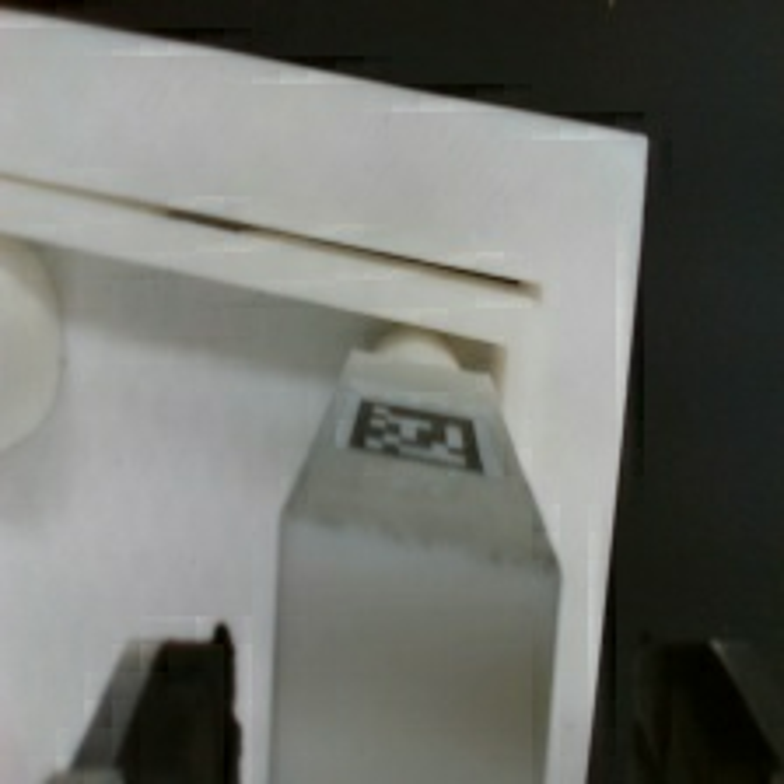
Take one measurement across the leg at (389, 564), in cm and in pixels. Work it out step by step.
Physical size ≈ 3.1 cm
Edges: (282, 560), (559, 571)
Apparent size = √((559 − 282)² + (571 − 560)²) = 277 px
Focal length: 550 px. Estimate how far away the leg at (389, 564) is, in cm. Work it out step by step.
Distance = focal length × physical size ÷ apparent size = 550 × 3.1 ÷ 277 = 6.2 cm
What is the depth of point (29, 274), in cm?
14.0
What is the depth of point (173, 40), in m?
0.148
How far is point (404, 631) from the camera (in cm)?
6.2
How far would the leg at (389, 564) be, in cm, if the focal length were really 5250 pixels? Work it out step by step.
Distance = focal length × physical size ÷ apparent size = 5250 × 3.1 ÷ 277 = 58.8 cm
